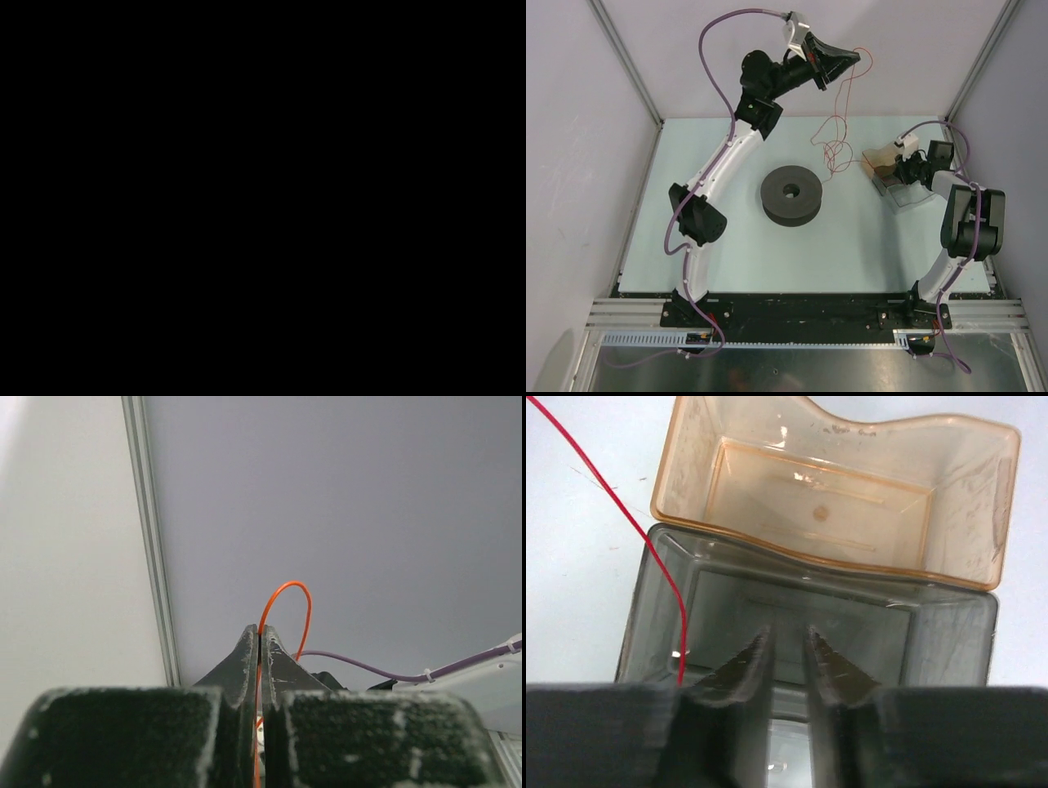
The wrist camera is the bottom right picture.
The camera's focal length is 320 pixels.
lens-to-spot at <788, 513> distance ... 20.6 centimeters.
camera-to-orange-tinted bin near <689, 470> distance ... 16.4 centimeters.
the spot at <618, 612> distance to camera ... 19.4 centimeters.
